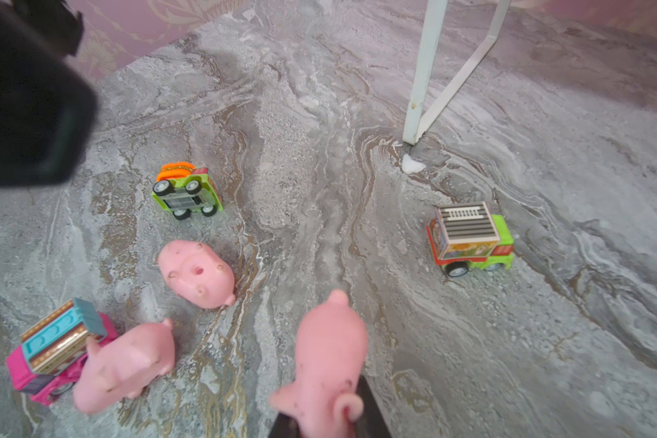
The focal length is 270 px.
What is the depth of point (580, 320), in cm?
16.0
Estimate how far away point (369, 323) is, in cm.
16.7
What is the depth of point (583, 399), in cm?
14.0
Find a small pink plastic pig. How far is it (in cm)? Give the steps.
Position in the image: (199, 276)
Endpoints: (166, 244), (228, 305)
Apparent span = √((228 − 166)² + (305 − 244)²) = 87 px
Physical span ≈ 5.2 cm
Depth = focal length × physical span / apparent span = 270 × 5.2 / 87 = 16.1 cm
